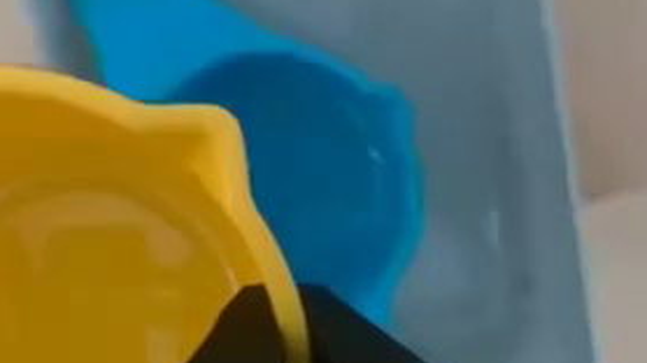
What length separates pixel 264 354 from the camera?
0.08 metres

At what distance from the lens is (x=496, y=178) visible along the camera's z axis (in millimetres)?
258

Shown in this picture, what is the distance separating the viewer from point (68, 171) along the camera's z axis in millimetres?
120

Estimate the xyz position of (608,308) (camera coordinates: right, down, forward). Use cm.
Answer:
(9.4, 4.3, 26.3)

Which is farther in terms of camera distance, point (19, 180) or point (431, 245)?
point (431, 245)

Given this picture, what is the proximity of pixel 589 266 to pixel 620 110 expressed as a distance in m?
0.05

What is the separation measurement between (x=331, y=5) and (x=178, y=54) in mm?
70

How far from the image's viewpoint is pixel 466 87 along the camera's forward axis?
255 millimetres

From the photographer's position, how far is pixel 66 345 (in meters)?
0.12

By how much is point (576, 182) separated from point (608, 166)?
0.037ft

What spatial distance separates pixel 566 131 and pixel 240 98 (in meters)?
0.11

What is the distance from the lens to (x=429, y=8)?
25.2 cm

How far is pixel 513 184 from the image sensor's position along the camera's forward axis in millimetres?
258

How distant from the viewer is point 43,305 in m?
0.12

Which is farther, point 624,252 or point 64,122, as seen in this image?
point 624,252

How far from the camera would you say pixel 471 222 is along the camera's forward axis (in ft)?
0.85

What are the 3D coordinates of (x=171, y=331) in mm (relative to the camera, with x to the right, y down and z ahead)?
(-26, 25, 124)

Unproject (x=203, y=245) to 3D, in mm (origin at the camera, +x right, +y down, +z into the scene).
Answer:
(-20, 11, 123)

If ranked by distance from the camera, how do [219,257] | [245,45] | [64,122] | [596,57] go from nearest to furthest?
1. [64,122]
2. [219,257]
3. [245,45]
4. [596,57]

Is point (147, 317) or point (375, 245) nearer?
point (147, 317)

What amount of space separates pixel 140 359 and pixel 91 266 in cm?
1.8

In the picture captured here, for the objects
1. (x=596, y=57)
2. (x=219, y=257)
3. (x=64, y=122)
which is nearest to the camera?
(x=64, y=122)

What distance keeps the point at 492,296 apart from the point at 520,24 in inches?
3.56
